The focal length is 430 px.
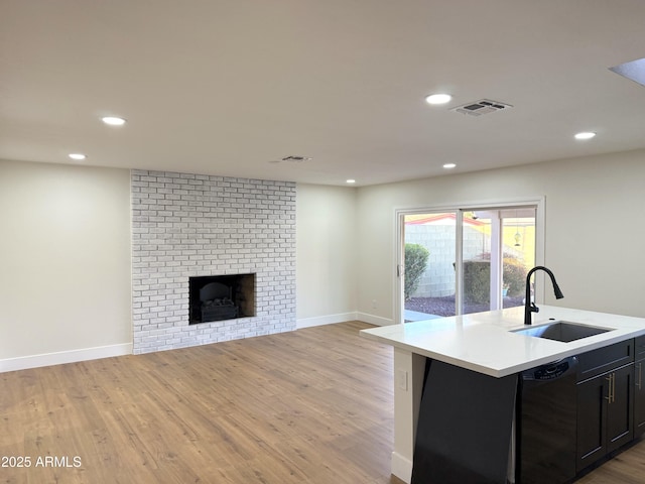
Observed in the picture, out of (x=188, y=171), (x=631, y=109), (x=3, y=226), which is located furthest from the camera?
(x=188, y=171)

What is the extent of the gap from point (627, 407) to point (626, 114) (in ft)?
6.60

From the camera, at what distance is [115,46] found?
1836 millimetres

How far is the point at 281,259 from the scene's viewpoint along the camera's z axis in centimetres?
681

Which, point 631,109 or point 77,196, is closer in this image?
point 631,109

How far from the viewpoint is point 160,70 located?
2.09 m

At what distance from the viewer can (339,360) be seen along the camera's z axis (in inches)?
207

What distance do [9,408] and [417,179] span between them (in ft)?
18.1

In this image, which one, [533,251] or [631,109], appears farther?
[533,251]

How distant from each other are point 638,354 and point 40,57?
4039mm

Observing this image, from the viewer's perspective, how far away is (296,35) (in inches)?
68.1

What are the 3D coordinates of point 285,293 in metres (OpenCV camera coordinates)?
(-0.58, 0.82, 6.83)

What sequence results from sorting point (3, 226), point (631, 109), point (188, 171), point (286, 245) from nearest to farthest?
point (631, 109) < point (3, 226) < point (188, 171) < point (286, 245)

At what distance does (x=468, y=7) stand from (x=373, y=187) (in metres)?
5.78

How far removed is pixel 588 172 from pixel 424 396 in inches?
131

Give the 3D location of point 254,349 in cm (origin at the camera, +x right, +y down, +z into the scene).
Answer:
(-92, 145, 581)

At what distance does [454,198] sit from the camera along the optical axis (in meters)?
5.96

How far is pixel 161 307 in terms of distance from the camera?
572 cm

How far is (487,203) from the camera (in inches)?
218

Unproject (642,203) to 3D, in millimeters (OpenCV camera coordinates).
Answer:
(3066, -372, 4129)

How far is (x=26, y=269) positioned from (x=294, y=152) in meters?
3.42

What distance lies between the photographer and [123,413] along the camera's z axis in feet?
12.2
